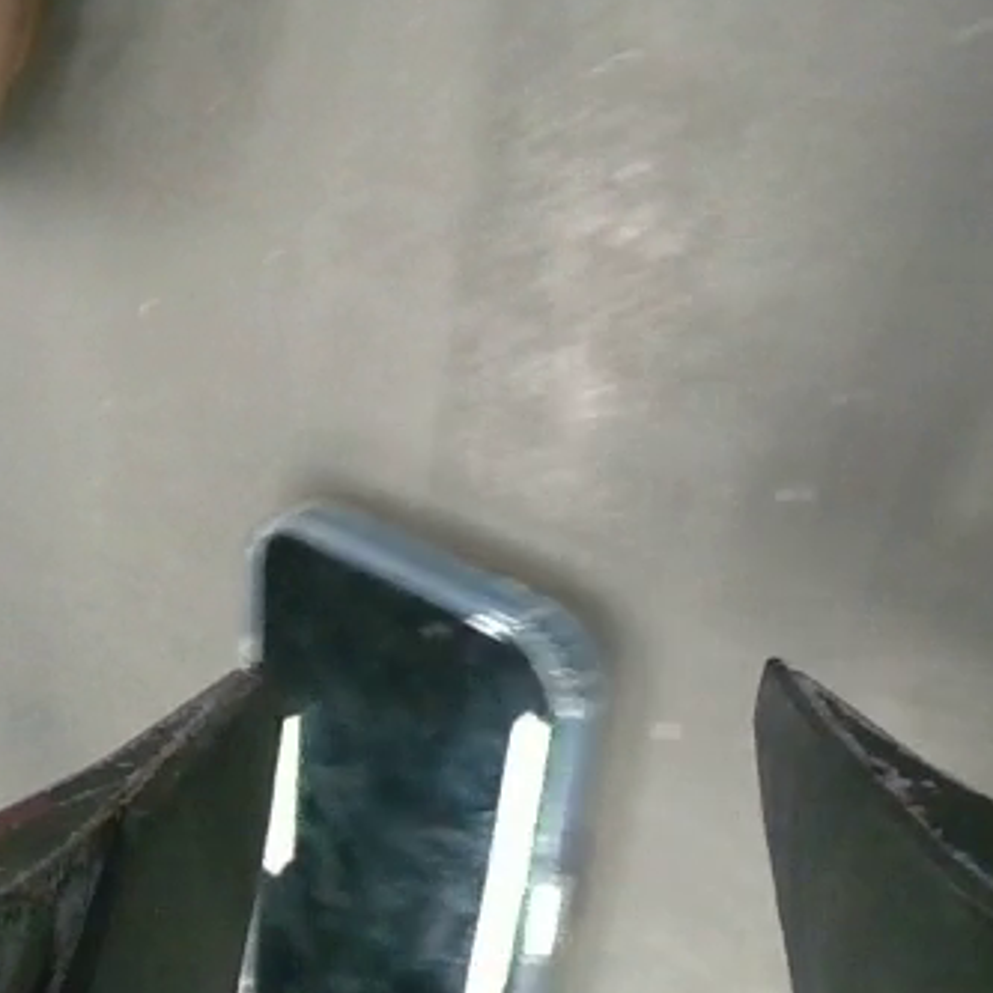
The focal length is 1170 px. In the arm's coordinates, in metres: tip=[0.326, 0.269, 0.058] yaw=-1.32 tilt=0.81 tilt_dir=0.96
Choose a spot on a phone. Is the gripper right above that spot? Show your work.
Phone: pixel (439, 687)
Going straight down, the gripper lands at: (676, 598)
Offset right in the image ~ -0.041 m
Offset up in the image ~ -0.023 m
Image right, in the arm's axes = (cos(yaw), sin(yaw)) = (cos(-1.32), sin(-1.32)) = (0.248, -0.969)
Image up, in the arm's axes = (-sin(yaw), cos(yaw)) = (0.969, 0.248)
Move = offset right * image right + offset up * image up = -0.041 * (0.248, -0.969) + (-0.023) * (0.969, 0.248) = (-0.032, 0.034) m
Goal = tip + move = (0.326, 0.269) + (-0.032, 0.034) = (0.294, 0.303) m
Length of the move = sqrt((-0.032)**2 + 0.034**2) = 0.047 m
Lined up (within 0.02 m)? 0.047 >= 0.02, so no
